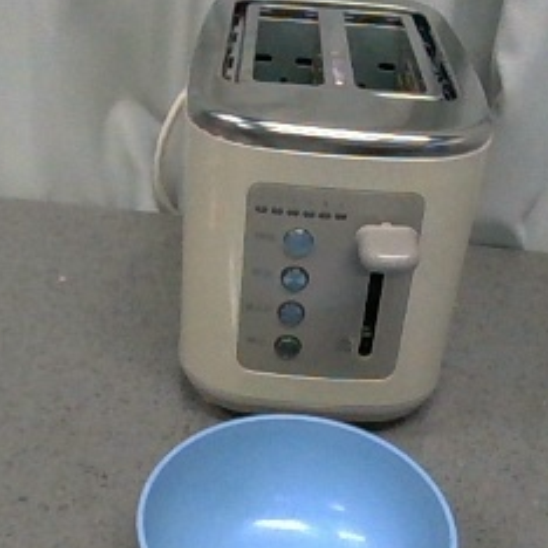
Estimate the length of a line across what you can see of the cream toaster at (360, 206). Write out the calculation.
Actual size ~ 14.3 cm
Opposite edges: (183, 192), (472, 216)
Size in the image = sqrt((472 - 183)**2 + (216 - 192)**2) = 290 px
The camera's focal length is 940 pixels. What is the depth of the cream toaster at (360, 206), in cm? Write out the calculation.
Depth = focal length * actual size / size in the image = 940 * 14.3 / 290 = 46.4 cm
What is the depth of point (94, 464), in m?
0.50
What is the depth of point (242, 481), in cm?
44.9
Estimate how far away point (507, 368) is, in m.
0.59
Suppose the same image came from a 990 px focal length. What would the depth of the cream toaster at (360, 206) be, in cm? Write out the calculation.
Depth = focal length * actual size / size in the image = 990 * 14.3 / 290 = 48.8 cm
